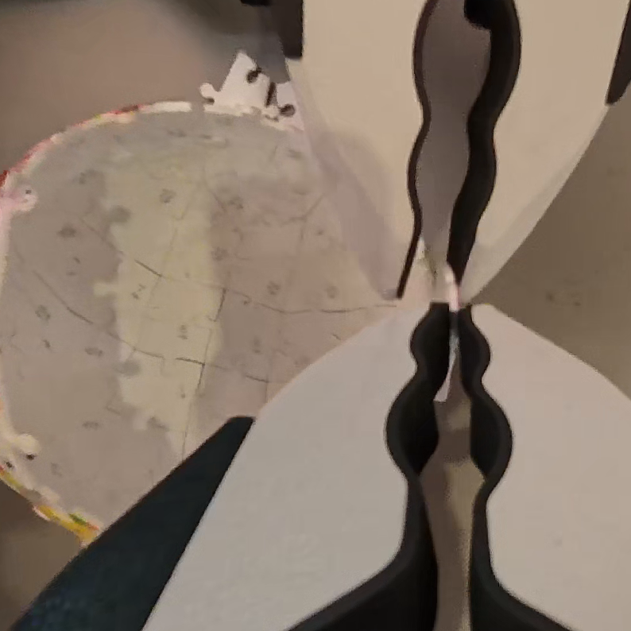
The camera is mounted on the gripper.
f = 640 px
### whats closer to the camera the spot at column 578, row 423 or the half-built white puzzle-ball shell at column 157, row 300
the spot at column 578, row 423

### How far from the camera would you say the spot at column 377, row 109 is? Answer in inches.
5.1 inches

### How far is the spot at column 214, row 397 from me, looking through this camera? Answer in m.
0.219 metres

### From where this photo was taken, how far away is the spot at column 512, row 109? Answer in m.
0.130 metres

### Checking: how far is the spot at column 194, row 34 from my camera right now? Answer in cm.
29.7 centimetres

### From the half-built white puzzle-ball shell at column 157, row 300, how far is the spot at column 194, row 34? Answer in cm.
15.5 centimetres

